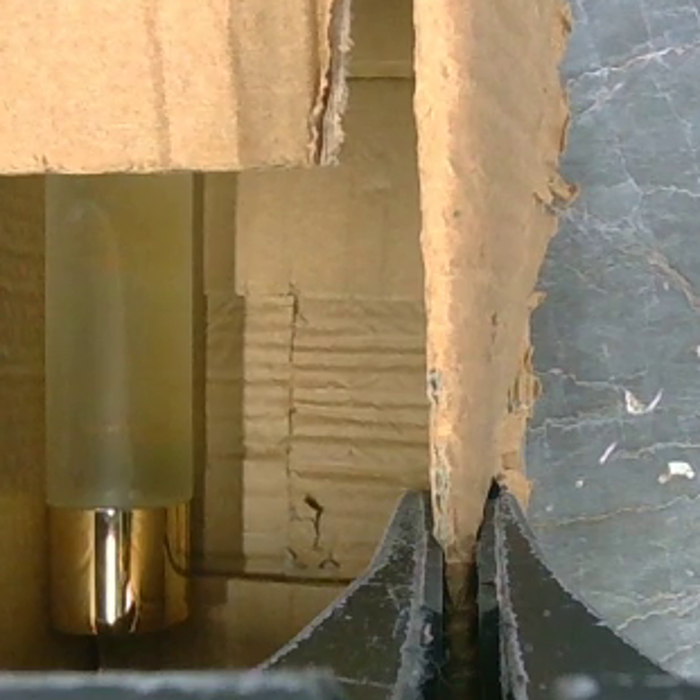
From the gold cap at (114,561), which vertical direction in the image leads to the pale cylinder? Say up or down. Return JSON.
=> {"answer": "up"}
Is the width of the gold cap at (114,561) smaller than 8.9 centimetres? Return JSON.
=> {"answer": true}
